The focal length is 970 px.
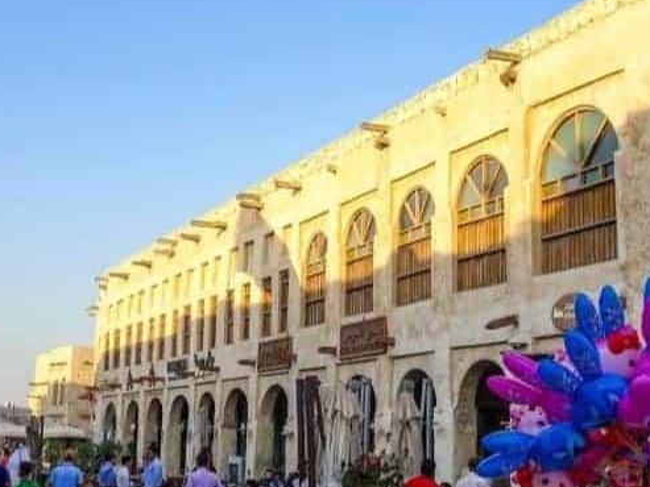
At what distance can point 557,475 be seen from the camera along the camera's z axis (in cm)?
595

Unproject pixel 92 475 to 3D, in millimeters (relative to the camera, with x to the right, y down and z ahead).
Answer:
(-8129, 8151, 33846)

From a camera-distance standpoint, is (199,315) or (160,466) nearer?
(160,466)

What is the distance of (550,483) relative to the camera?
6.00m

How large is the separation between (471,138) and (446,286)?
2939 mm

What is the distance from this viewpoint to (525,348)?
16.6 m

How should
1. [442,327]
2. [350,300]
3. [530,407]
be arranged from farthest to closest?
1. [350,300]
2. [442,327]
3. [530,407]

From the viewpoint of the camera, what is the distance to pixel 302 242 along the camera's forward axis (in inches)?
1002

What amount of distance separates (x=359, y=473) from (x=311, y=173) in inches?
522

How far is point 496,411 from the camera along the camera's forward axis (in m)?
19.1

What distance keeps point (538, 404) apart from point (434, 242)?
1347 cm

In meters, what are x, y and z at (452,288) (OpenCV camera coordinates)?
(2.51, 0.89, 18.92)

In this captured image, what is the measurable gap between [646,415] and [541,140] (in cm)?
1201

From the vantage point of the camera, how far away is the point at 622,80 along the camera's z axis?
1540cm

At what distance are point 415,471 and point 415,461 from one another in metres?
0.26

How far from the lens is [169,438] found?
112ft

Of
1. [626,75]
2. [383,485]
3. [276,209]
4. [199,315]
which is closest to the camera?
[383,485]

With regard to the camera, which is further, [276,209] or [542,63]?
[276,209]

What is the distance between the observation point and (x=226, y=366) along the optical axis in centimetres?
2942

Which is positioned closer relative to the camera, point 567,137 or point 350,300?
point 567,137

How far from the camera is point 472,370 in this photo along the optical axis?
60.1ft

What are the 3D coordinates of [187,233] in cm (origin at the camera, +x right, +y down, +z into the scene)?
(-475, -34, 3347)

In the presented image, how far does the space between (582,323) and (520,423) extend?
82 cm
